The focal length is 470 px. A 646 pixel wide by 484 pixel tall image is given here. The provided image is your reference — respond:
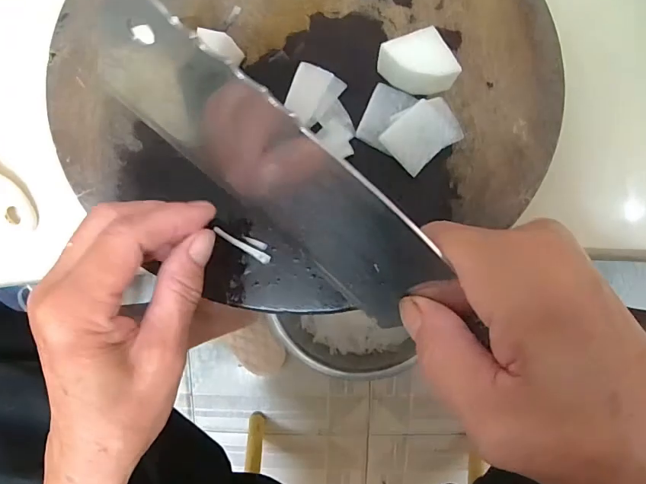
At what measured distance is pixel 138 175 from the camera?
0.249 m

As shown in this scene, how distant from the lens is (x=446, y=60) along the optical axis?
0.203 metres

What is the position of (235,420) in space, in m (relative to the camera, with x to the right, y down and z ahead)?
(-0.142, 0.300, 0.740)

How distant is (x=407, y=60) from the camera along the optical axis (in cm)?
20.5

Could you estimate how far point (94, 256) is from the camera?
0.528ft

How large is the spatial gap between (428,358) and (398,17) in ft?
0.622

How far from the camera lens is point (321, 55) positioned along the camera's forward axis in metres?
0.243

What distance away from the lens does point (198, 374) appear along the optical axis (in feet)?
2.441

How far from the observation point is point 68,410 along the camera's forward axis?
0.160 m

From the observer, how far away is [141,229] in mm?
174

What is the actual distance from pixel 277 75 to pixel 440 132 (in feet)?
0.295

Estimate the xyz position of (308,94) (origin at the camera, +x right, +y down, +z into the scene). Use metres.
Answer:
(-0.004, -0.076, 0.235)

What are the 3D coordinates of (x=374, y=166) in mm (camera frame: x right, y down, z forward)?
(27, -39, 237)

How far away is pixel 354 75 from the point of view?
9.47 inches
